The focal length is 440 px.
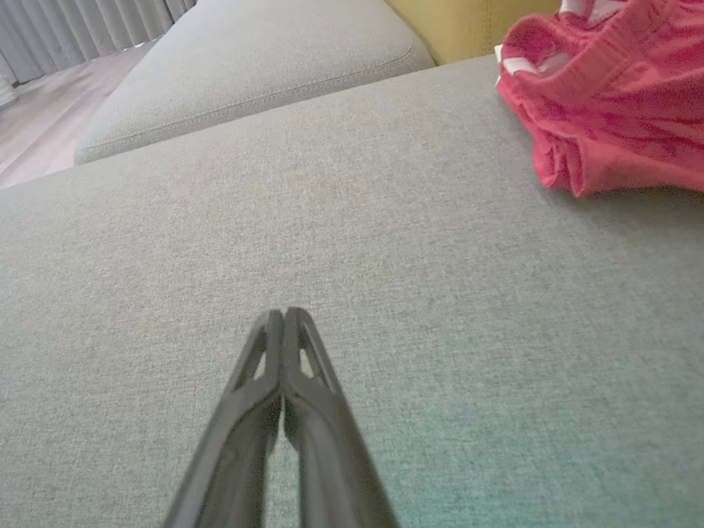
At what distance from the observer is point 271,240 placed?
9.13 inches

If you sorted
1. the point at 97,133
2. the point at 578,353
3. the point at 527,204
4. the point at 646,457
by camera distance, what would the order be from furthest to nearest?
1. the point at 97,133
2. the point at 527,204
3. the point at 578,353
4. the point at 646,457

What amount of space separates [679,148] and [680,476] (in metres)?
0.13

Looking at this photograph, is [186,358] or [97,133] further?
[97,133]

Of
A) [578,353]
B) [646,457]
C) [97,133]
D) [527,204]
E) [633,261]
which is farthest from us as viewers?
[97,133]

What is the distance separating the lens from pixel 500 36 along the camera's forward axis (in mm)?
537

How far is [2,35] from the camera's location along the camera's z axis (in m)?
3.22

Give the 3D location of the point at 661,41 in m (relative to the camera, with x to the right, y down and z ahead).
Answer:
(0.119, -0.086, 0.190)

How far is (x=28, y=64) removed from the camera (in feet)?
11.07

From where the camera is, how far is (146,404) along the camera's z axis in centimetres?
17.1

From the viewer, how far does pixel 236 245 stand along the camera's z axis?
0.766ft

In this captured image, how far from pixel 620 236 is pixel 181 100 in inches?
22.87

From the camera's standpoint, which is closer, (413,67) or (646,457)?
(646,457)

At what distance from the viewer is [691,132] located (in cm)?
19.1

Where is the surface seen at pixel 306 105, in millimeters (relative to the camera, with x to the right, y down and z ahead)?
(-42, -142, 400)

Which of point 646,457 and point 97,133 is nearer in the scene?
point 646,457

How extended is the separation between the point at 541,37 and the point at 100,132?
59.2cm

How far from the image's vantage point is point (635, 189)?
217 millimetres

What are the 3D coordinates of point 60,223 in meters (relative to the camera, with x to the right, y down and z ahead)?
(-0.218, -0.031, 0.300)

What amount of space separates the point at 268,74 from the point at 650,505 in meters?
0.61

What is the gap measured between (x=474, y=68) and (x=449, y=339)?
283 mm

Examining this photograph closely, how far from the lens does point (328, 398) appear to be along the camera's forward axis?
2.93 inches

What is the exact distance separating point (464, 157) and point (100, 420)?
0.23 m
